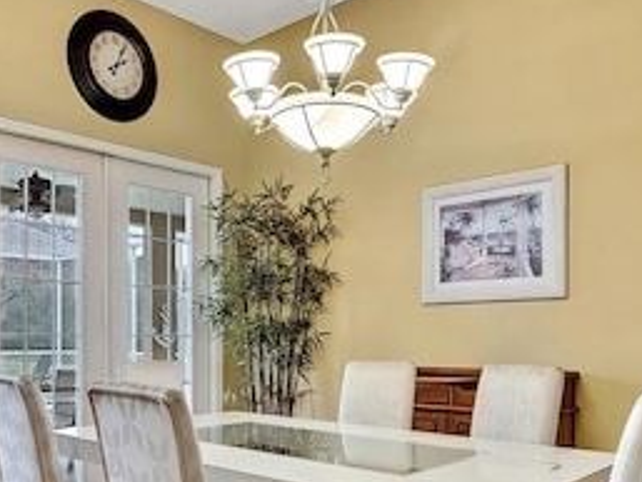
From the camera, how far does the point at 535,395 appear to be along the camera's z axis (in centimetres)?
281

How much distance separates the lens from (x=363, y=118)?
2.55m

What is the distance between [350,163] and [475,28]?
3.40ft

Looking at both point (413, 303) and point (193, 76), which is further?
point (193, 76)

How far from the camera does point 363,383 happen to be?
3307mm

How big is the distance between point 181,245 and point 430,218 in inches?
68.3

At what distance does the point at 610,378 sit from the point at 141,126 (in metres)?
3.14

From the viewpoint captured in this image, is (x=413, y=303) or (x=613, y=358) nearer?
(x=613, y=358)

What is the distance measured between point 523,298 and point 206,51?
2.83 m

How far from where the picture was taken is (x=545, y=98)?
13.0 ft

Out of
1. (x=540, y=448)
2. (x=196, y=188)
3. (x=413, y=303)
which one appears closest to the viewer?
(x=540, y=448)

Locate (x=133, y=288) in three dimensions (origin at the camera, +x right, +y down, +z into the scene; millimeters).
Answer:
(-1246, 323, 4525)

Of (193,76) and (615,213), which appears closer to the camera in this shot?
(615,213)

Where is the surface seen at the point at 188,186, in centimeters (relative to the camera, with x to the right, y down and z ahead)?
(-95, -36, 498)

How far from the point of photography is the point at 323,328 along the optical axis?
468cm

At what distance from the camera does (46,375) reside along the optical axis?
3.97 m

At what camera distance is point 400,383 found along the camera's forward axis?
3.21 metres

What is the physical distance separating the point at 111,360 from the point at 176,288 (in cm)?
75

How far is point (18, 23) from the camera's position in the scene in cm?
403

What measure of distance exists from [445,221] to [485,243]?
28cm

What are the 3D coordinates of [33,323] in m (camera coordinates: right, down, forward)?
(-1.69, 0.49, 3.93)

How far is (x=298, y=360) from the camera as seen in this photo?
4.53 m

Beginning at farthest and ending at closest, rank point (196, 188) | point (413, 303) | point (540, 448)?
1. point (196, 188)
2. point (413, 303)
3. point (540, 448)
